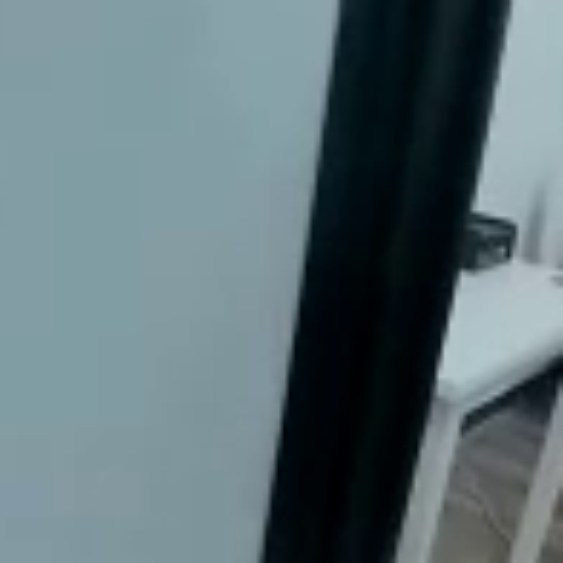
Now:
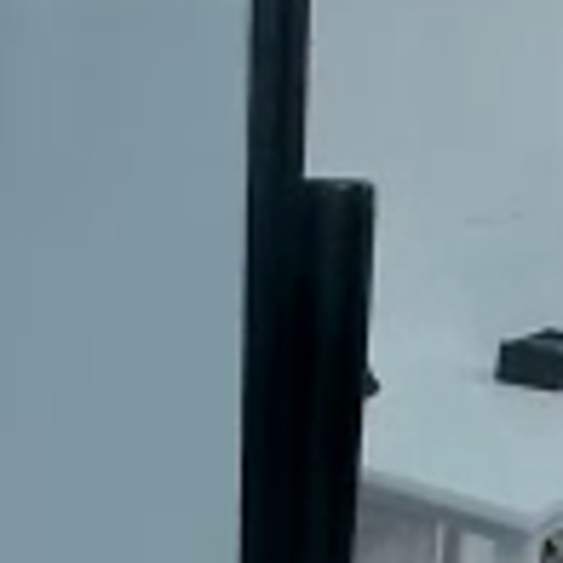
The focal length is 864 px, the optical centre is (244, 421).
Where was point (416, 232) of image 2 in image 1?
hidden
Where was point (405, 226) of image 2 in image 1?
hidden
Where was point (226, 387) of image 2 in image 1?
out of view
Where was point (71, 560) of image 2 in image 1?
[73, 92]
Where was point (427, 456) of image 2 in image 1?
hidden
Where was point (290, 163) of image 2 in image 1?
out of view
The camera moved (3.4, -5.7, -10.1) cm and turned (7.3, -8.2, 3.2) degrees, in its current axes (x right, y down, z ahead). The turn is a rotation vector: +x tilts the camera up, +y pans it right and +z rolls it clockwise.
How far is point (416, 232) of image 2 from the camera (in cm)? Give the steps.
In image 1: hidden, so can't triangulate
Estimated depth: about 182.9 cm
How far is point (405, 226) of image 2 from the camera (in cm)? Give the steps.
In image 1: hidden, so can't triangulate
Estimated depth: about 179.7 cm
